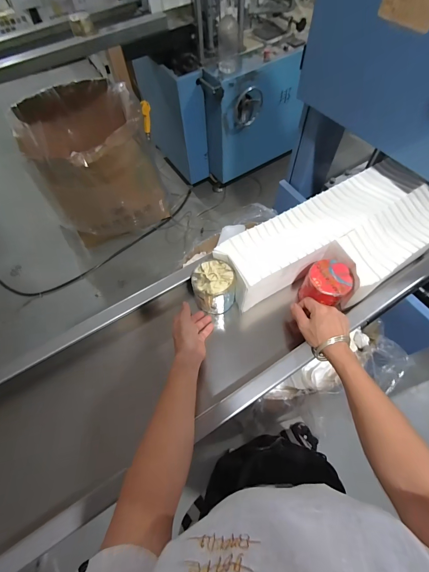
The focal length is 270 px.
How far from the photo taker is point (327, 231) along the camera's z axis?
0.56 m

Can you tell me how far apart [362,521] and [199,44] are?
5.787 ft

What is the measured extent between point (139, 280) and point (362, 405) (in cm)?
147.2

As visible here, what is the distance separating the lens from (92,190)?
147.2 centimetres

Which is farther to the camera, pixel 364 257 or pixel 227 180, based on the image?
pixel 227 180

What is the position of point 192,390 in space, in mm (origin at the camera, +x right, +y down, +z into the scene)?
(-37, 177, 456)

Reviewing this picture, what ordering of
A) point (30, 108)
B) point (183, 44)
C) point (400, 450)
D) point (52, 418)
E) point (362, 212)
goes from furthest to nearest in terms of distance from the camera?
point (30, 108) > point (183, 44) > point (362, 212) > point (52, 418) > point (400, 450)

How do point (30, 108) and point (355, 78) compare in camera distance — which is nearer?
point (355, 78)

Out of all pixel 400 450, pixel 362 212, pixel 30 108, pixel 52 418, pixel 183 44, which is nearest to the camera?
pixel 400 450

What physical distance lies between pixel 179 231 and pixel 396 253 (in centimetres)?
146.3

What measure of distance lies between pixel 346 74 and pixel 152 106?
4.832 feet

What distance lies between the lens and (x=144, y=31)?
1309 mm

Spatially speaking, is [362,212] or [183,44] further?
[183,44]

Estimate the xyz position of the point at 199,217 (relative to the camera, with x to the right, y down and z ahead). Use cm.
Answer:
(-10.3, -46.2, 183.7)

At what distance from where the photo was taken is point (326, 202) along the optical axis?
0.60 m

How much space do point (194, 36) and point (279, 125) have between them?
0.65 m

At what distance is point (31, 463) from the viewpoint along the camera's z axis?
480 mm

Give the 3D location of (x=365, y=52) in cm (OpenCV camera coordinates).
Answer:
(28.8, -44.6, 51.6)

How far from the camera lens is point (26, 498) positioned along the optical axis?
1.493 feet

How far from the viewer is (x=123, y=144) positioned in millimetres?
1312

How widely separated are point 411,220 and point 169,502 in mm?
666

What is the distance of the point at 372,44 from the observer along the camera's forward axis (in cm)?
50.1

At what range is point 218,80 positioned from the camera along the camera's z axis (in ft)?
4.29
